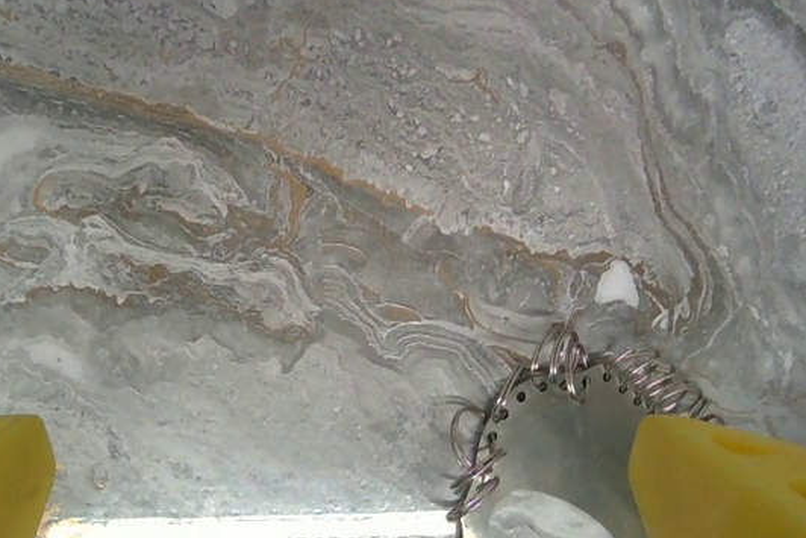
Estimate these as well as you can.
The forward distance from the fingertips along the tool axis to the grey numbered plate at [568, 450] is 0.10 m.
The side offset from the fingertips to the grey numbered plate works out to 0.09 m right.
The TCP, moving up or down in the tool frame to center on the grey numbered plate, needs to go 0.10 m down.
